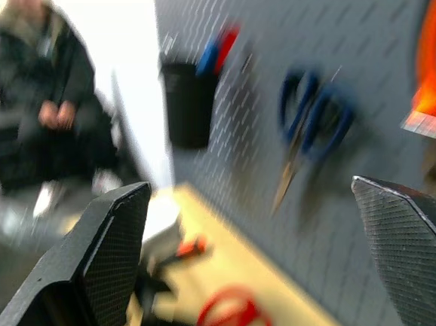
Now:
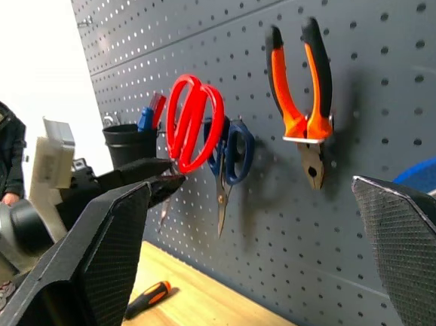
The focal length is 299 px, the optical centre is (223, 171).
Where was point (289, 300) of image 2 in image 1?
[337, 291]
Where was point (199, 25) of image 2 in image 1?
out of view
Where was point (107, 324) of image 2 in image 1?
on the gripper
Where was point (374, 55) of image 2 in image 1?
out of view
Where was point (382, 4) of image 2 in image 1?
out of view
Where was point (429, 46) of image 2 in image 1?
out of view
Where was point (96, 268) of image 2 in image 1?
on the gripper
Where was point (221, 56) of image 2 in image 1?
out of view
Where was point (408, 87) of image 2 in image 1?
out of view
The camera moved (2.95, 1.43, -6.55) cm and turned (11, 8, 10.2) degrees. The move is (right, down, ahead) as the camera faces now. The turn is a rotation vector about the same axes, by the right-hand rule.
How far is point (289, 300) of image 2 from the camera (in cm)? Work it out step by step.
Same point in image 1: (337, 291)
Lens distortion: small
With the camera's turn undone = (337, 291) rotated by (-11, -8, -10.2) degrees = (325, 335)
Disparity in x = 325 − 289 = 36 px
Pixels from centre = 325 − 223 = 102 px
Depth = (focal length × move right − pixels from centre × move ahead) ÷ disparity = (299 × 2.95 − 102 × (-6.55)) ÷ 36 = (882.05 − (-668.1)) ÷ 36 = 1550.15 ÷ 36 = 43.1 cm
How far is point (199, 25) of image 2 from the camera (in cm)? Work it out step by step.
Same point in image 1: out of view, so can't triangulate
Depth ≈ 38.1 cm
